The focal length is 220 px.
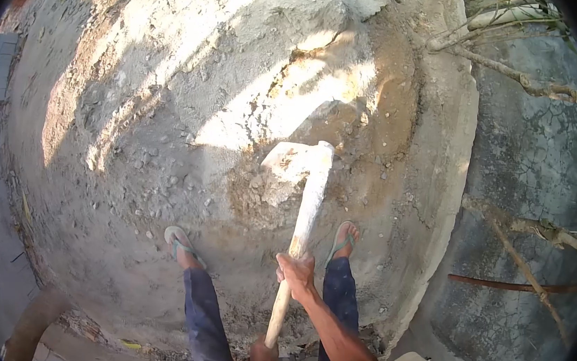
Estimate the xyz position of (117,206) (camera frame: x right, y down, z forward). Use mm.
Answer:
(-730, 103, 698)

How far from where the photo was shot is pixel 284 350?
0.974 meters

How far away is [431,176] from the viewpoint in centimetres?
82.6

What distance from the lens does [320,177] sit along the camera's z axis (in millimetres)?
458

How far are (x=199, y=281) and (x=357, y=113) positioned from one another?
0.838m

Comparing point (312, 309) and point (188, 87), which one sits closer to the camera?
point (312, 309)

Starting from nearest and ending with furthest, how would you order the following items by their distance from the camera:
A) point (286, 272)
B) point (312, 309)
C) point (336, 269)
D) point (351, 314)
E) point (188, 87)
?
point (312, 309), point (286, 272), point (188, 87), point (351, 314), point (336, 269)

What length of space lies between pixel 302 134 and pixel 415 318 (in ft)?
6.260

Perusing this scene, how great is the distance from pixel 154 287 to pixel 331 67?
4.083ft

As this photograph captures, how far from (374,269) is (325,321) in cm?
81.9

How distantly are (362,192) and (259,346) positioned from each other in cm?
72.4

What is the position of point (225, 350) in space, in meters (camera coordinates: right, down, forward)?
(-0.188, 0.512, 0.480)

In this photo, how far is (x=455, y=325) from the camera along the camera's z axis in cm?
94.2

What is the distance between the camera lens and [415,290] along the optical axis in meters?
0.814

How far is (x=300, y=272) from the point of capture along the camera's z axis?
43.5 centimetres

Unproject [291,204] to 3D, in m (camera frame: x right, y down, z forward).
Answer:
(0.010, 0.075, 0.685)

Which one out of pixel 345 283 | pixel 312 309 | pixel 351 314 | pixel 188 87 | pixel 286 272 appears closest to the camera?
pixel 312 309

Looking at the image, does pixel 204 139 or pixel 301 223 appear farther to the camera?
pixel 204 139

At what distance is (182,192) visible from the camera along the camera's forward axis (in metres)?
0.738

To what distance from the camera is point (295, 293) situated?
0.427 m

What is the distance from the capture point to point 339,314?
615 millimetres

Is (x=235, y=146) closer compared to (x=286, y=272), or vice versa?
(x=286, y=272)

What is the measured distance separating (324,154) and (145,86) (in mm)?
582
